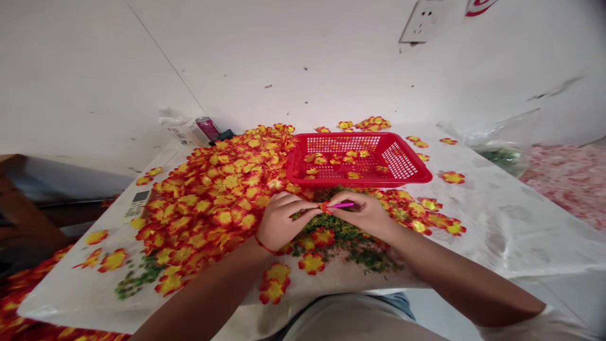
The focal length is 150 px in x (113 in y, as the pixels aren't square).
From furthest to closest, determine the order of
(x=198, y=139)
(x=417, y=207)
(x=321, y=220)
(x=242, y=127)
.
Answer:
1. (x=242, y=127)
2. (x=198, y=139)
3. (x=417, y=207)
4. (x=321, y=220)

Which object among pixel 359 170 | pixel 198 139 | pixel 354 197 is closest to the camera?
pixel 354 197

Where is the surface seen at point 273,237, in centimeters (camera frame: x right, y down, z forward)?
(-4.9, 16.6, 27.3)

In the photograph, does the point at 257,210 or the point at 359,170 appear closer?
the point at 257,210

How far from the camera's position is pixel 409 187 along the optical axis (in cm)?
43.8

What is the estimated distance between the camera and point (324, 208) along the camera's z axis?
0.908 ft

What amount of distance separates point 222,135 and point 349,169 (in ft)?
1.789

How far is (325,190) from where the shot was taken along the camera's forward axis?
1.320 ft

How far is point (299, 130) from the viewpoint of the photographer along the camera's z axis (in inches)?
27.28

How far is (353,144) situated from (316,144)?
149mm

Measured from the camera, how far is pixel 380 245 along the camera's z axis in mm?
327

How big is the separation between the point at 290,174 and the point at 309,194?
3.66 inches

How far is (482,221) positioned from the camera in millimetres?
367

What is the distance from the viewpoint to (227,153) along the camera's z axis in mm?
453

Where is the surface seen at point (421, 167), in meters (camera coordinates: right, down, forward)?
(0.305, -0.006, 0.375)

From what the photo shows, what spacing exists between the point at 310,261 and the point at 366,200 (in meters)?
0.207

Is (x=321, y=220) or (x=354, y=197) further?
(x=321, y=220)

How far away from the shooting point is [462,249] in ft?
1.061

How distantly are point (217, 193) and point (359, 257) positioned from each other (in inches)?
14.98

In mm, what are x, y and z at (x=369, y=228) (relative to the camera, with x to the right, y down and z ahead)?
(121, 139, 261)

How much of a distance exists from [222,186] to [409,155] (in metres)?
0.519

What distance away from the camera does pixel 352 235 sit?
335 mm

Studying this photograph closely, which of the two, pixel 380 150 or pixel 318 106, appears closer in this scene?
pixel 380 150
